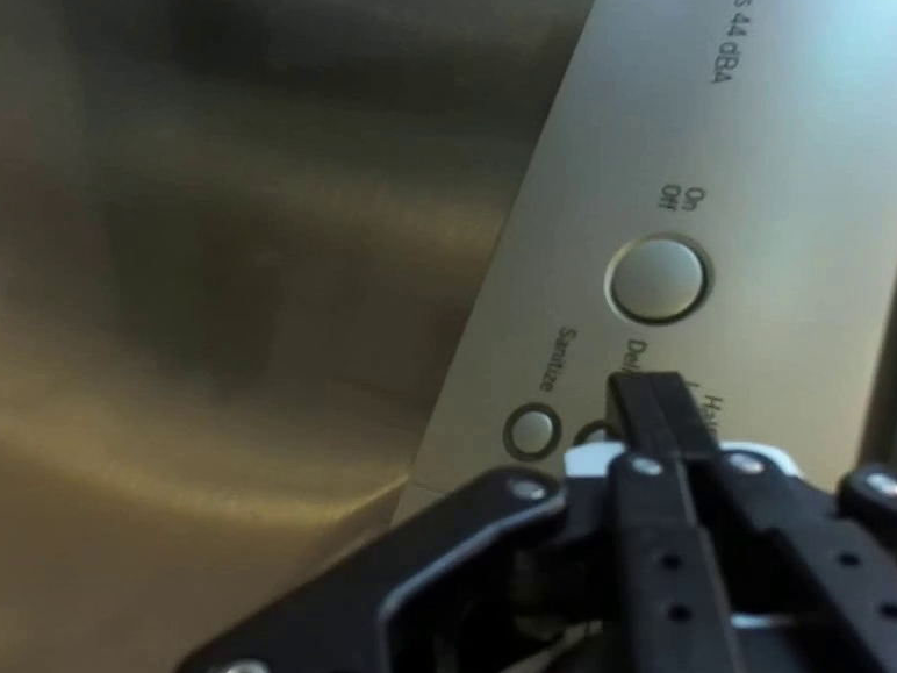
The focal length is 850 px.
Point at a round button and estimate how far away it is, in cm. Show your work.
Position in the image: (659, 277)
Edges: (610, 280), (705, 280)
Size in the image = 705 - 610 = 95 px
True size: about 2.0 cm
Distance from the camera = focal length * true size / size in the image = 850 * 2.0 / 95 = 17.9 cm
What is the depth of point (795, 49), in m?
0.200
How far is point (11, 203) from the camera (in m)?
0.380
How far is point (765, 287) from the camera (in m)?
0.179
